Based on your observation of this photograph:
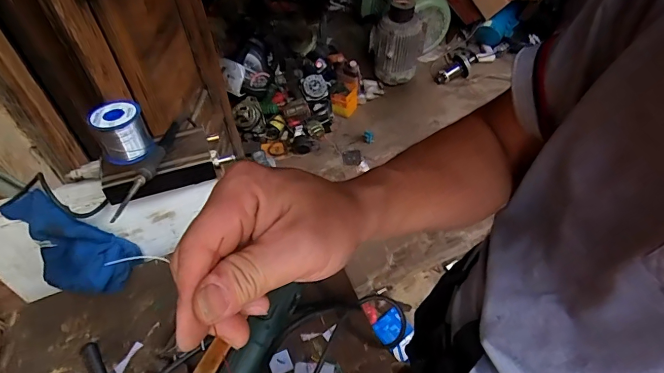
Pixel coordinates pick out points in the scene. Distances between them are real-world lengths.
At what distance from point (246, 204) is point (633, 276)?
228 millimetres

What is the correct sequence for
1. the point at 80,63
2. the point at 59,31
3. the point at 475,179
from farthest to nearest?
the point at 80,63
the point at 59,31
the point at 475,179

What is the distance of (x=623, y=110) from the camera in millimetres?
240

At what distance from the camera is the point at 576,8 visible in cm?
143.9

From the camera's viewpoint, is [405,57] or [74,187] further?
[405,57]

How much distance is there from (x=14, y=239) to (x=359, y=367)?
19.12 inches

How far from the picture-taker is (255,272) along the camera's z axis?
191 mm

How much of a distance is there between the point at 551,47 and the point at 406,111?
1401 mm

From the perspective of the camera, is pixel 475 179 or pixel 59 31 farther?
pixel 59 31

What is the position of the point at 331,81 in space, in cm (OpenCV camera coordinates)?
(-0.1, -42.6, 164.6)

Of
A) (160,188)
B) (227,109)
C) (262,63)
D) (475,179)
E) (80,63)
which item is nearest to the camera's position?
(475,179)

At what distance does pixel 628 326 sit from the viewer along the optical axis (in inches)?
9.38

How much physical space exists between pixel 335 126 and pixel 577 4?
38.35 inches

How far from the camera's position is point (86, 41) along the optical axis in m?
0.661

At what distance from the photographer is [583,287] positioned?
28.9 cm

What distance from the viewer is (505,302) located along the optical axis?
35.0 centimetres

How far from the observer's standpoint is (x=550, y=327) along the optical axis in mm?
300

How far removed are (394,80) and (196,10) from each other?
0.888 m

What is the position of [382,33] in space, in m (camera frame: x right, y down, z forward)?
(0.192, -0.579, 1.528)

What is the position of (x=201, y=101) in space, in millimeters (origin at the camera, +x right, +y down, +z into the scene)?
(-370, -242, 1152)

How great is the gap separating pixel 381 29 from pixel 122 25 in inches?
39.95

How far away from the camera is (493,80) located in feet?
5.287

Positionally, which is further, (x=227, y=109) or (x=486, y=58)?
(x=486, y=58)
